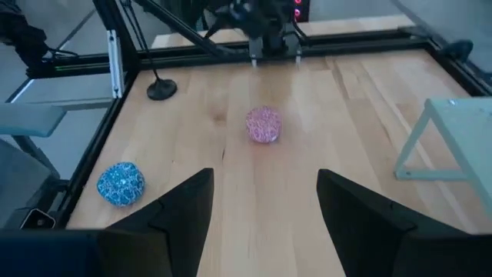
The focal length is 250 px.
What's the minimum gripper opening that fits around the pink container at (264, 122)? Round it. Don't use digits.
Six centimetres.
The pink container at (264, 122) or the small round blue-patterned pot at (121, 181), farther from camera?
The pink container.
